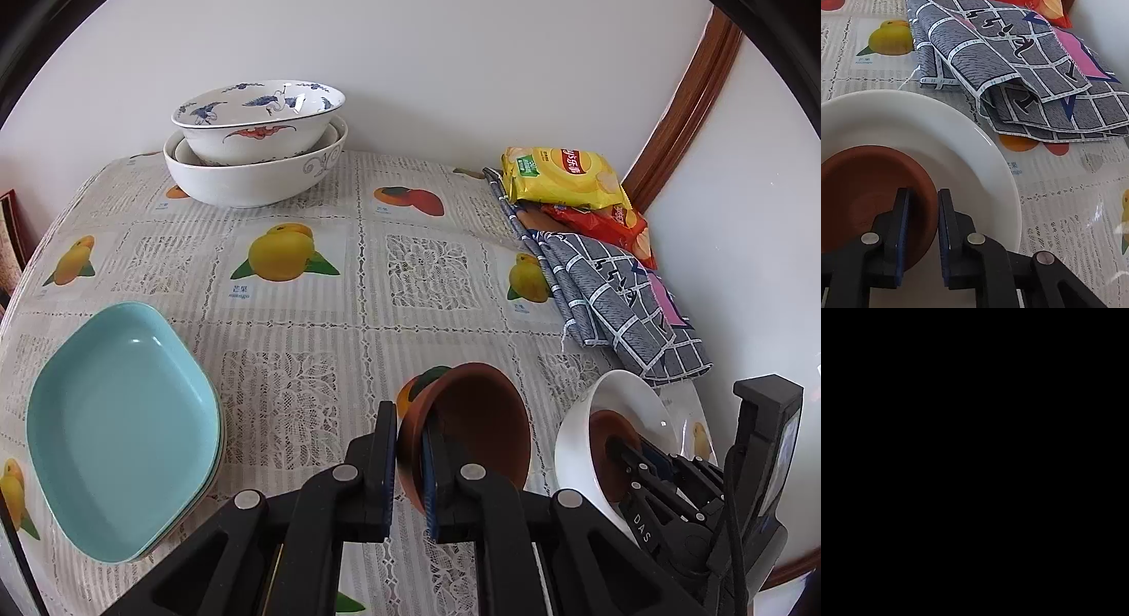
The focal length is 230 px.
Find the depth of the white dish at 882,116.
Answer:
11.3 cm
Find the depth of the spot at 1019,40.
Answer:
23.0 cm
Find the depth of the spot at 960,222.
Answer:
9.0 cm
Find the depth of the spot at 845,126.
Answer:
10.4 cm
